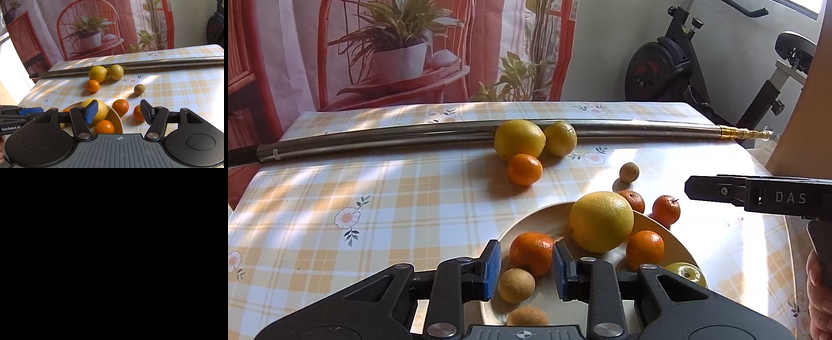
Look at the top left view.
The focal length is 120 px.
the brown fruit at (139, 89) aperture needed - 30 mm.
